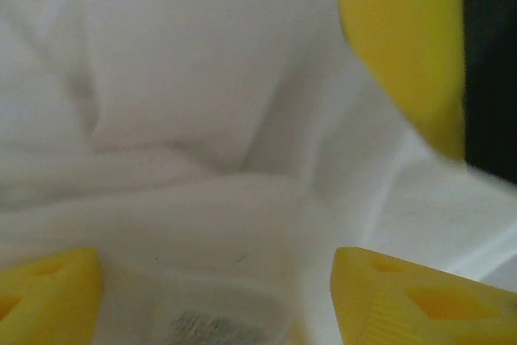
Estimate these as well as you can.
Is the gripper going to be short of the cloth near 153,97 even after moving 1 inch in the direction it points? Yes
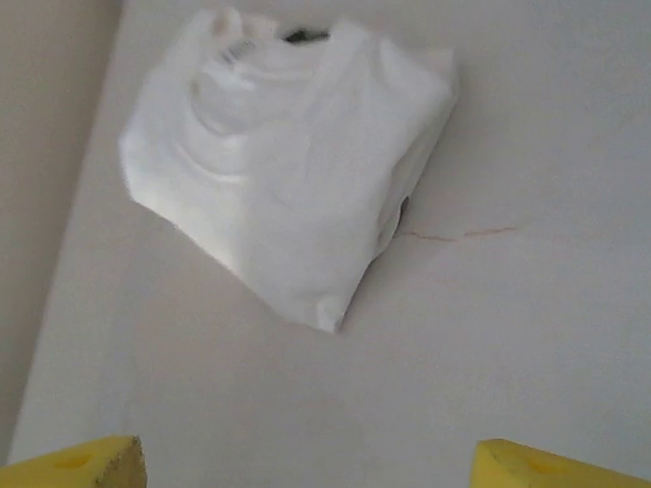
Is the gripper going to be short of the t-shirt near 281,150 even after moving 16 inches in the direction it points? No
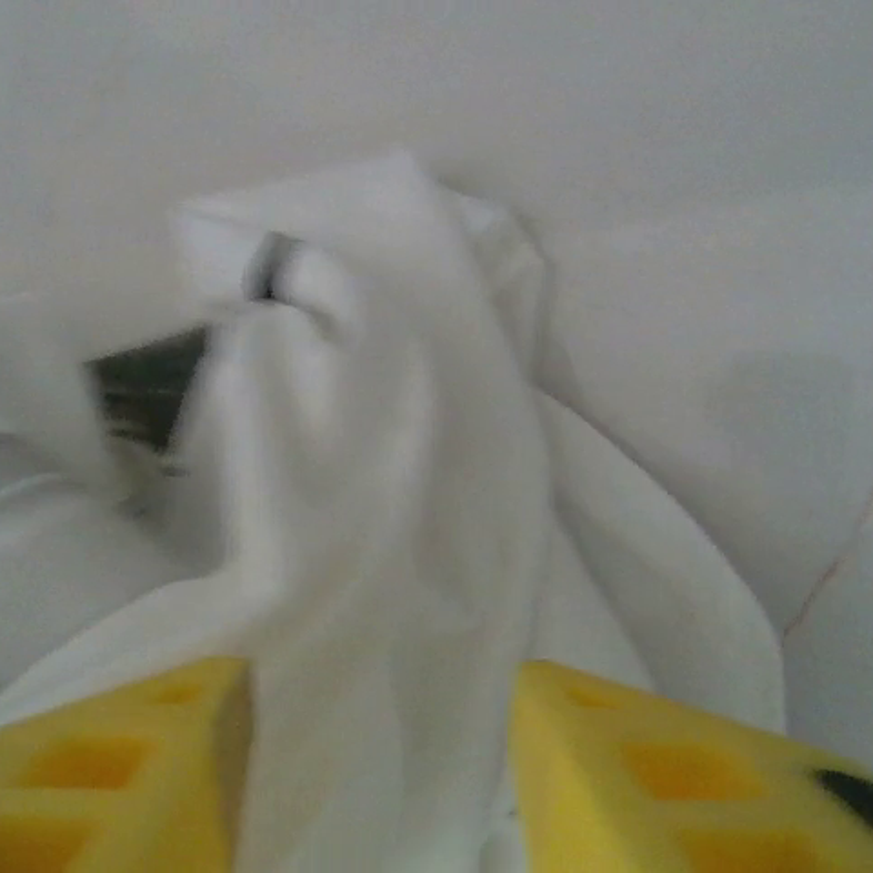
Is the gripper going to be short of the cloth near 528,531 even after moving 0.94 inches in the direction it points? Yes
